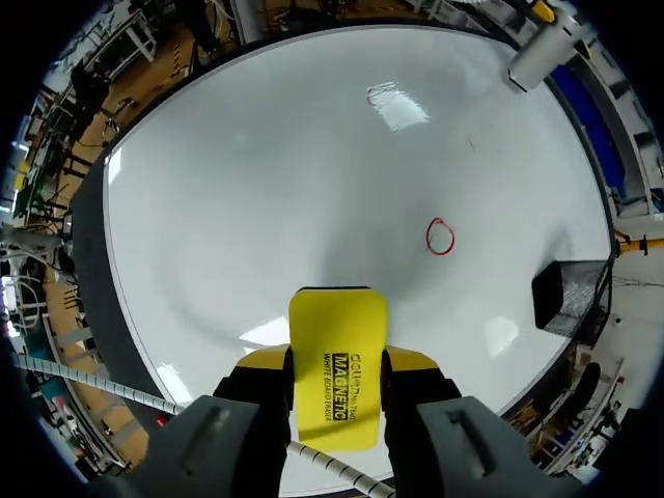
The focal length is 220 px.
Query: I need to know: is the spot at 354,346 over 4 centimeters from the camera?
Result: yep
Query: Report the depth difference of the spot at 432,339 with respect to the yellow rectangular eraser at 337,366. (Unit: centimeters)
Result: 8.1 centimeters
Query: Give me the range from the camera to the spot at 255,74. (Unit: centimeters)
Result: 17.9 centimeters
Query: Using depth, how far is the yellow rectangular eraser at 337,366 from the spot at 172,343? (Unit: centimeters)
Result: 19.2 centimeters
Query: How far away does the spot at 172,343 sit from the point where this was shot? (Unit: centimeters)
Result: 16.6 centimeters
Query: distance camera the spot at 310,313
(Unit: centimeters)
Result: 9.7 centimeters
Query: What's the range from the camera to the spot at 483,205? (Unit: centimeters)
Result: 17.9 centimeters
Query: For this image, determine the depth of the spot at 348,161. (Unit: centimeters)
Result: 17.7 centimeters
